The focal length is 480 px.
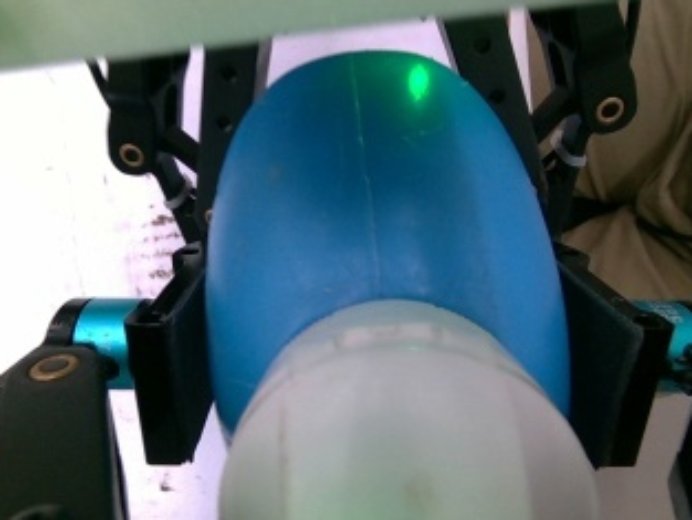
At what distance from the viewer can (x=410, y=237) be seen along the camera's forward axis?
0.07 metres

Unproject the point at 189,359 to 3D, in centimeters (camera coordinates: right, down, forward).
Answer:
(-2.7, 1.7, 8.2)

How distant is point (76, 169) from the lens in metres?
0.31

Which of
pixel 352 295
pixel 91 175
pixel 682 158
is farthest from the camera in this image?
pixel 682 158

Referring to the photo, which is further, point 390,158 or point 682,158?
point 682,158

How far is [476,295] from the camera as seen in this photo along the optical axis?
67 millimetres

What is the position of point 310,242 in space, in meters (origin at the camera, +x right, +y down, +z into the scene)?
(-0.005, -0.002, 0.067)

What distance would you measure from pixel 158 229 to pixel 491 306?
0.930ft

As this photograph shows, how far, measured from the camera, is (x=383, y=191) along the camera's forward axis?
2.62 inches

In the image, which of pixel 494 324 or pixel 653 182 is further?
pixel 653 182

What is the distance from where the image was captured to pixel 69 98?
1.013 feet

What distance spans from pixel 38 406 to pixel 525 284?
0.07 metres

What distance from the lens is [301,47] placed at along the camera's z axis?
30.0cm

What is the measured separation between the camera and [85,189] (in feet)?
1.02

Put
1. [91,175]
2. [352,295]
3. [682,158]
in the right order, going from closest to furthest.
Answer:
[352,295]
[91,175]
[682,158]

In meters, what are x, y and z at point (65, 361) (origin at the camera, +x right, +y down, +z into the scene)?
(-0.042, 0.015, 0.069)

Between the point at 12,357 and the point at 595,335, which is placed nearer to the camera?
the point at 595,335

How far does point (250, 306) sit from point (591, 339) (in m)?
0.06

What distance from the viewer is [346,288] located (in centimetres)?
6.5

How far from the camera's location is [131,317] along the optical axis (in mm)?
77

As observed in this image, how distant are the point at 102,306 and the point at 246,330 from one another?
3.2 centimetres

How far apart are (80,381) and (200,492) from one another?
0.971 feet

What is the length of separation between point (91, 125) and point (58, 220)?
0.07m
